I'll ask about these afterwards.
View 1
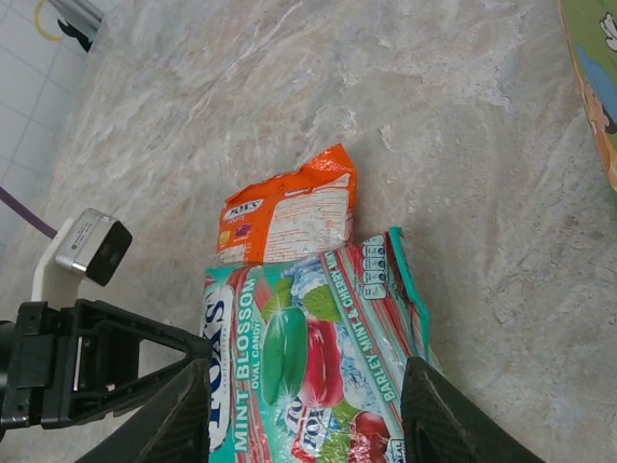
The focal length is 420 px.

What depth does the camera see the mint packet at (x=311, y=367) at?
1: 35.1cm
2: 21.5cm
2: 21.5cm
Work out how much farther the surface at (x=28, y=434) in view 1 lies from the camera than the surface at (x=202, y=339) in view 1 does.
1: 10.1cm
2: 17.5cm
2: 17.5cm
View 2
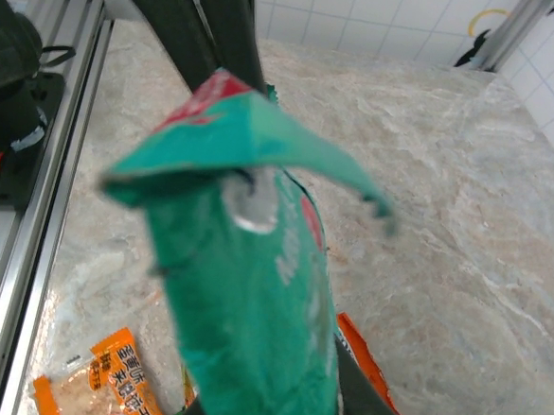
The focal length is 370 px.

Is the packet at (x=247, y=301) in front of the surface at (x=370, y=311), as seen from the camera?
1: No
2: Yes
2: Yes
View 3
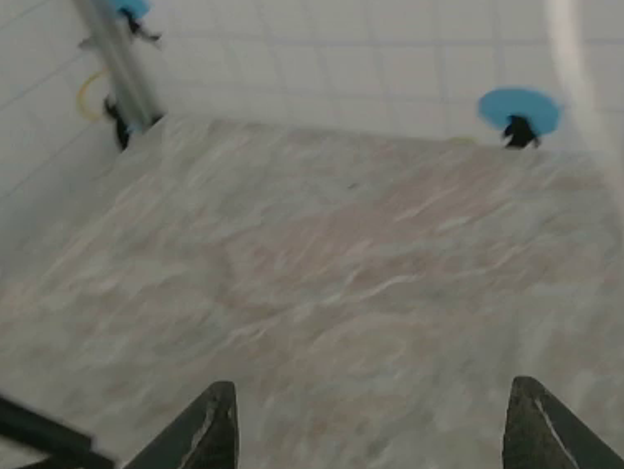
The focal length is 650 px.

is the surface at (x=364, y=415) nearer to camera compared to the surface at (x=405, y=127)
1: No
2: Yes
2: Yes
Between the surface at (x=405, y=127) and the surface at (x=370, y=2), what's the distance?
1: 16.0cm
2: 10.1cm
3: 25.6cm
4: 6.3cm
1: 16.0cm
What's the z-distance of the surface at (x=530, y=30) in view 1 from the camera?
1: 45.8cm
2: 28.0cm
2: 28.0cm
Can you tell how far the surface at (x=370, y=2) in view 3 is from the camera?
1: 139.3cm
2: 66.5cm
2: 66.5cm
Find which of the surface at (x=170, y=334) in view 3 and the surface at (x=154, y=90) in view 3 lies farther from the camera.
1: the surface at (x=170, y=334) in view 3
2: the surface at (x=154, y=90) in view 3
2: the surface at (x=154, y=90) in view 3
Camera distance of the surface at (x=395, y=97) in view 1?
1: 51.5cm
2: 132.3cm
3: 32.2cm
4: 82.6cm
3: 32.2cm
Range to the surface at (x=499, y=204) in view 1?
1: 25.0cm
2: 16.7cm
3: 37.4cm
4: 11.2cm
1: 25.0cm
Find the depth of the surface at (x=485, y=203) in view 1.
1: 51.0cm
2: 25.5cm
2: 25.5cm
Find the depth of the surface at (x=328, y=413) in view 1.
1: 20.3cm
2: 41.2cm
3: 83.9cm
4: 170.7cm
1: 20.3cm
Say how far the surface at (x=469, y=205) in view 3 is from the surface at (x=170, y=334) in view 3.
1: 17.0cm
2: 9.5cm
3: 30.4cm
3: 30.4cm
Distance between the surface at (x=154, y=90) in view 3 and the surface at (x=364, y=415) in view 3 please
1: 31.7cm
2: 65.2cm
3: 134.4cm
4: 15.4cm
2: 65.2cm
